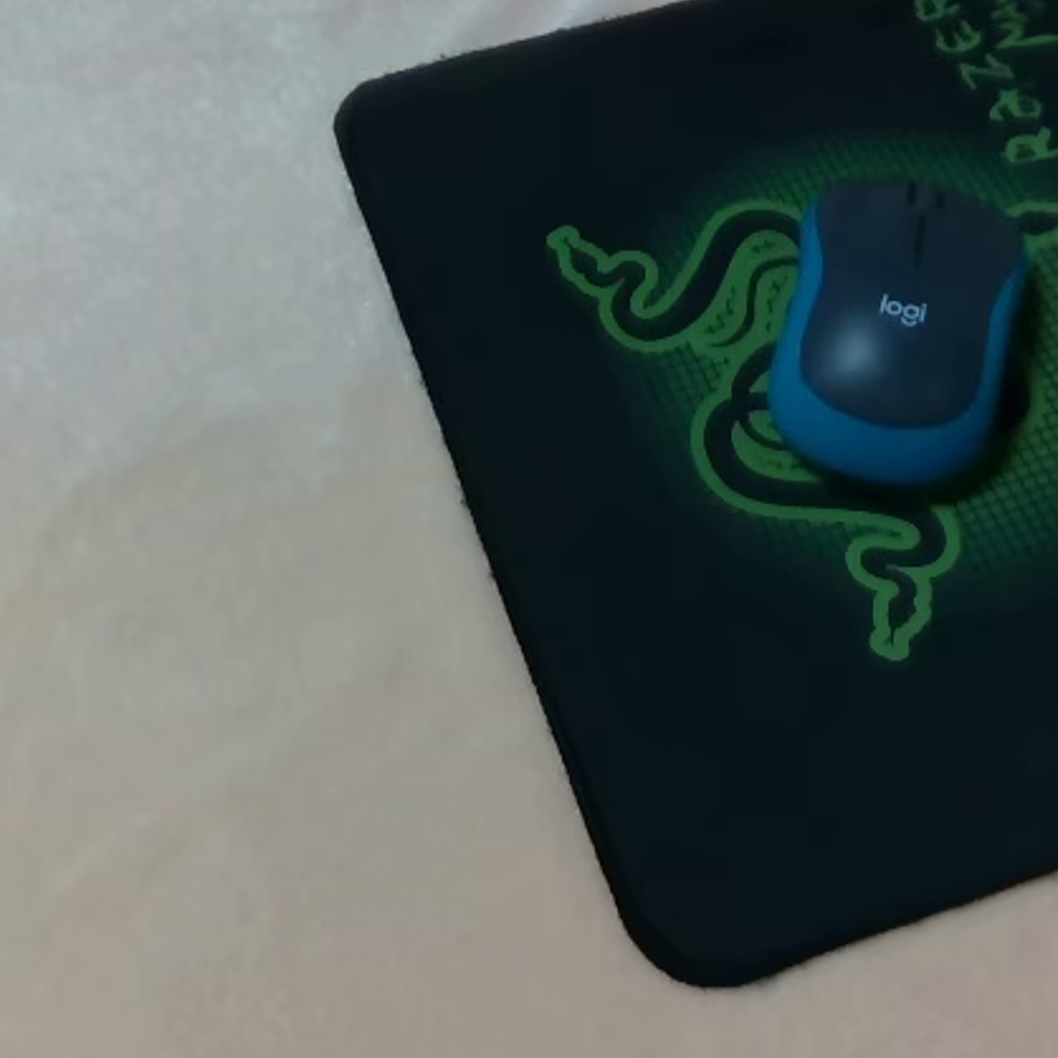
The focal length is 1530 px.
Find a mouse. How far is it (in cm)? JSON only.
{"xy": [914, 272], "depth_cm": 37.7}
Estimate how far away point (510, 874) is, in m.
0.343
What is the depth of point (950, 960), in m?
0.332
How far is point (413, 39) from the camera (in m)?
0.472
